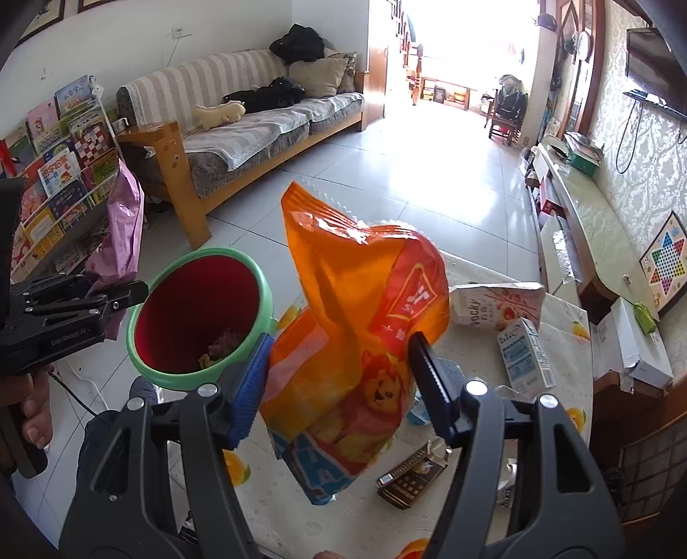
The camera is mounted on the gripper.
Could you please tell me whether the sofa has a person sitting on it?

No, nobody is.

From the camera, how far is the spot at (494, 305) (centimeters)? Leave out the unit.

33.7

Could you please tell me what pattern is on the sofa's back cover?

Stripes

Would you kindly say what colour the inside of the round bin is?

The inside of the bin is dark red.

Which is the closer of the two, the milk carton at (526, 357) or the orange snack bag at (357, 327)?

orange snack bag

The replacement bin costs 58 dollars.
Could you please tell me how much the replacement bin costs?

58 dollars

Looking at this photo, is the bin at (259, 277) or the spot at (412, 477) farther from where the picture was taken?

bin

